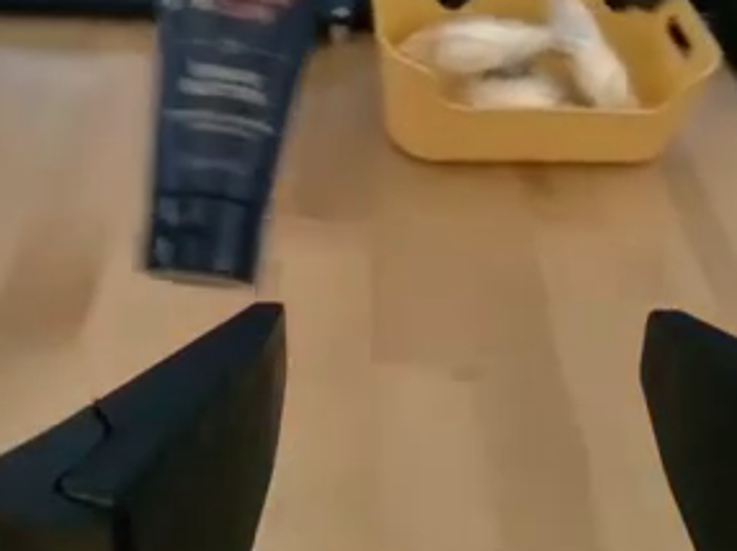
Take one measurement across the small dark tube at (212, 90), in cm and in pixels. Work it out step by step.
Actual span ≈ 3.3 cm
Endpoints: (159, 84), (292, 101)
Apparent span = √((292 − 159)² + (101 − 84)²) = 134 px
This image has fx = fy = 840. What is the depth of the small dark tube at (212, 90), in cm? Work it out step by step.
Depth = focal length × actual span / apparent span = 840 × 3.3 / 134 = 20.7 cm
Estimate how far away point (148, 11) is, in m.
0.611
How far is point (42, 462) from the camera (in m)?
0.064
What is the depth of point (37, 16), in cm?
61.0
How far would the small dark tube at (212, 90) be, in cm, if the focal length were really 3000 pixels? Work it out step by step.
Depth = focal length × actual span / apparent span = 3000 × 3.3 / 134 = 73.9 cm
